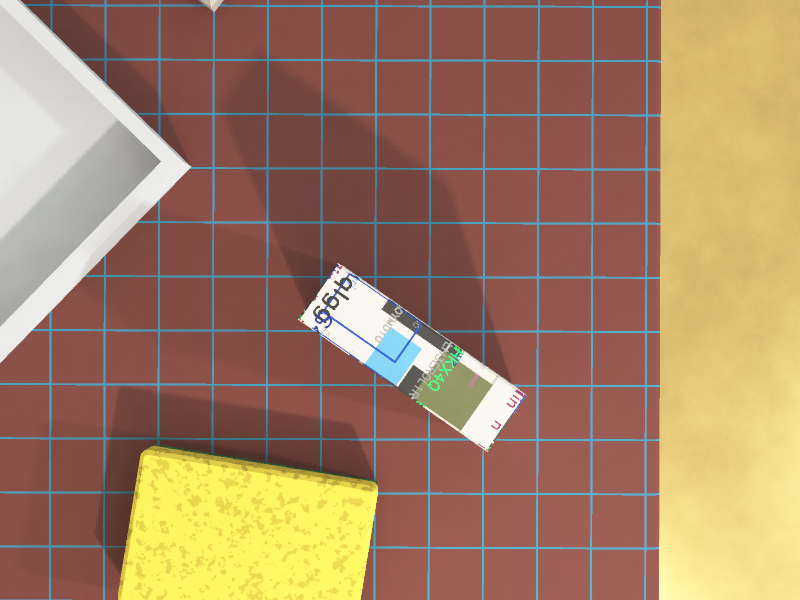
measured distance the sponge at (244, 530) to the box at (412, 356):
11.6 cm
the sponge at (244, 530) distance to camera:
61.9 cm
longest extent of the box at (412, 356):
9.0 cm
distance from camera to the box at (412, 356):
57.0 cm
